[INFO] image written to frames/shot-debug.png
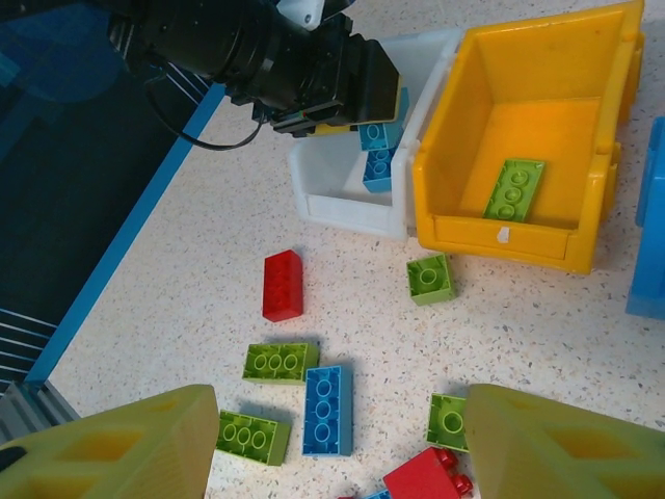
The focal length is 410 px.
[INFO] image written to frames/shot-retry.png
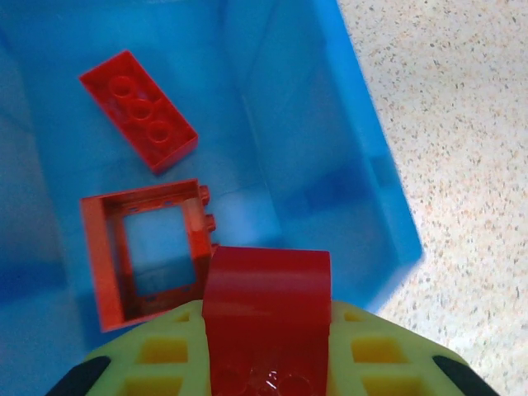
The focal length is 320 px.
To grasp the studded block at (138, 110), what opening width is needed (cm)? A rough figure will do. 3 centimeters.
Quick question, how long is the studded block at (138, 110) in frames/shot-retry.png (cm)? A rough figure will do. 6 centimeters.
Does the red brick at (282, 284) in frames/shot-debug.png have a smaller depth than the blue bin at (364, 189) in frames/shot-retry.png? No.
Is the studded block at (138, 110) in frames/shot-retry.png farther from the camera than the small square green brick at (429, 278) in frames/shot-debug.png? No.
